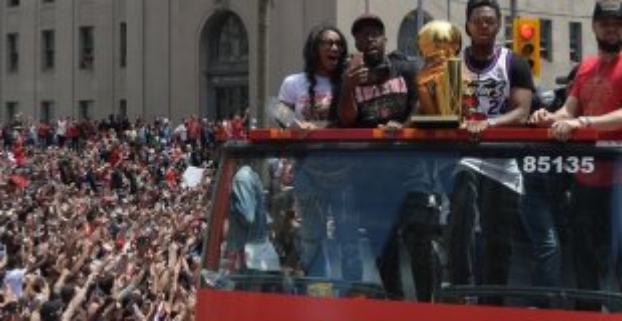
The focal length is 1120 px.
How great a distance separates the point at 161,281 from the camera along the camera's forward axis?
14790mm

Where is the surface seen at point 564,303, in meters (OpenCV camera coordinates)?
(1.24, 0.70, 5.41)

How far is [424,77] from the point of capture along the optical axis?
21.0 feet

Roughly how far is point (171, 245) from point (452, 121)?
11092 mm

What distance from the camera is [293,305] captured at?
595cm

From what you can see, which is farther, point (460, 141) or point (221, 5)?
point (221, 5)

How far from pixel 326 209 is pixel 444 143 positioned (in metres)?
0.75

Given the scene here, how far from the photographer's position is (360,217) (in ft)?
19.6

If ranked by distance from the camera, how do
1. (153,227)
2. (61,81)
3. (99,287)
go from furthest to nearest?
(61,81) > (153,227) > (99,287)

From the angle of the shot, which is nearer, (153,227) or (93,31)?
(153,227)

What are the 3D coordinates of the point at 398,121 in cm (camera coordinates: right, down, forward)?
(52, -23, 662)

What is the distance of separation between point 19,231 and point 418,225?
1505 centimetres

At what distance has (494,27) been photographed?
656 centimetres

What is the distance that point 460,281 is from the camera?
5638 millimetres

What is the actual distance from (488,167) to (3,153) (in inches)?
1456

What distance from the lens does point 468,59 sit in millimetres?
6743

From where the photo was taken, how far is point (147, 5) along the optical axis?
46.3 m

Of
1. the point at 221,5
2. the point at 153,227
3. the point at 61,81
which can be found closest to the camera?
the point at 153,227

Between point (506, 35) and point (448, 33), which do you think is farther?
point (506, 35)

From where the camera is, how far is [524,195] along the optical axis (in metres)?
5.67

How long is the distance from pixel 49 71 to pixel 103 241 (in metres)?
35.4

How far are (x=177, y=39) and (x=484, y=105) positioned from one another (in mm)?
39305

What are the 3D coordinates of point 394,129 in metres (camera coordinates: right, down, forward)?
(0.45, -0.17, 5.98)
